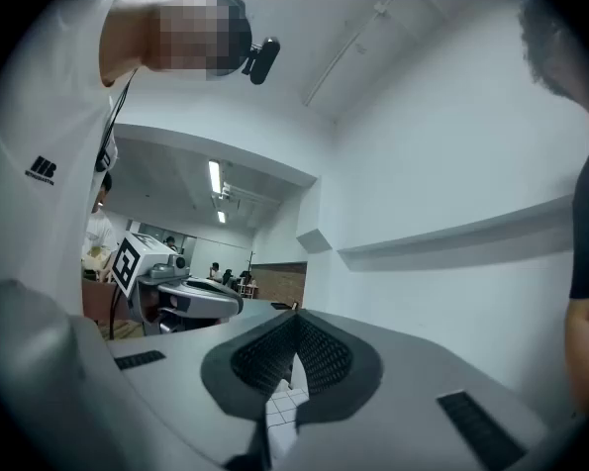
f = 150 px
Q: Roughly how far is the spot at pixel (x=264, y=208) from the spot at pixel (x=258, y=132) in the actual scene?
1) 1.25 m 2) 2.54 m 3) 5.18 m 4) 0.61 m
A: 2
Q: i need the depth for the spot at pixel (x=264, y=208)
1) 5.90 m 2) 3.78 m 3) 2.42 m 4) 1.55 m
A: 2
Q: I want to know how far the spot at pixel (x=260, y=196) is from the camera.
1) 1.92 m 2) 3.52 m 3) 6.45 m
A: 2
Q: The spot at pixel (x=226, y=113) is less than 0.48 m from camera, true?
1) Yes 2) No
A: 2
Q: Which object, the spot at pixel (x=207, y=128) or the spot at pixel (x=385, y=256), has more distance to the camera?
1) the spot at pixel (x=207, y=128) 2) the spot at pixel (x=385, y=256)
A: 1
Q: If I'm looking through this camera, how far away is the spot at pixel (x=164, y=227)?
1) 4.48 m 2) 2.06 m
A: 1
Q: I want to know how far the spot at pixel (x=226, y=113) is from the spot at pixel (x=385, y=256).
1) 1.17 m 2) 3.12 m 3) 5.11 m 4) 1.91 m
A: 4
